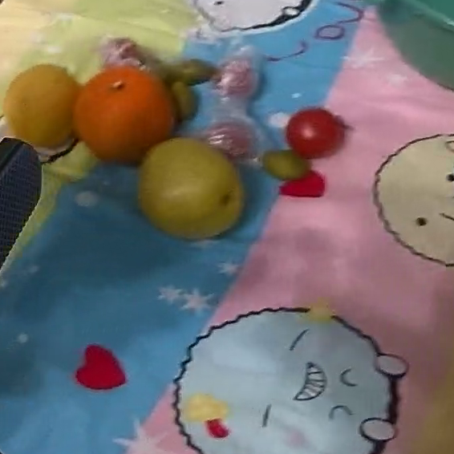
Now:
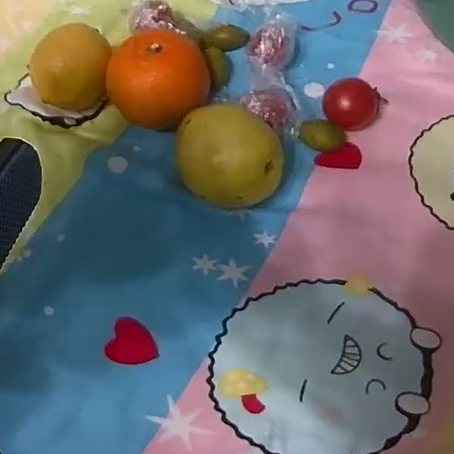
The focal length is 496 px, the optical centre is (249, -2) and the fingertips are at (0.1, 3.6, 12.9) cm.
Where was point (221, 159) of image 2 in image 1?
[180, 192]
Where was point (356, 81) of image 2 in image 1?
[318, 110]
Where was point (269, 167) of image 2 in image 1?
[227, 198]
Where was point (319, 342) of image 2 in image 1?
[283, 368]
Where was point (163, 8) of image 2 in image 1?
[129, 45]
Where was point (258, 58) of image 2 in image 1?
[221, 91]
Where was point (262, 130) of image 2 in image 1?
[219, 162]
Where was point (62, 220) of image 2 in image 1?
[36, 253]
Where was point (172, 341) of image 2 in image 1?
[138, 367]
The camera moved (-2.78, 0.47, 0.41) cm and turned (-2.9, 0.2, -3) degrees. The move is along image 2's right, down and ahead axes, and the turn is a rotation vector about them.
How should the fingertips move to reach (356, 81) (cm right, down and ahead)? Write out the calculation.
Same point in image 1: (318, 110)
Lens distortion: small
With the camera's turn undone = (318, 110) rotated by (2.9, -0.2, 3) degrees = (310, 87)
Shift in x = 310 - 356 = -46 px
Pixels from centre = 310 - 249 = 61 px
Depth = (focal length * move right - pixels from centre * move ahead) / shift = (496 * (-2.78) - 61 * 0.41) / (-46) = (-1378.88 - 25.01) / (-46) = -1403.89 / (-46) = 30.5 cm
Right of the camera: about 6.7 cm
Down from the camera: about 5.2 cm
Offset = (right, down, depth) - fingertips = (6.7, 5.2, 30.5) - (0.1, 3.6, 12.9) = (6.6, 1.6, 17.6) cm
Between the fingers? no
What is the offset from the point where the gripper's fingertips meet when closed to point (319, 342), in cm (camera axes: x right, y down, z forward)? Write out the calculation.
Same point in image 1: (283, 368)
Lens distortion: too large to triangulate
Depth by eye: about 19.7 cm
Right of the camera: about 3.4 cm
Down from the camera: about 16.7 cm
Offset = (right, down, depth) - fingertips = (3.4, 16.7, 19.7) - (0.1, 3.6, 12.9) = (3.3, 13.1, 6.8) cm
Between the fingers? no
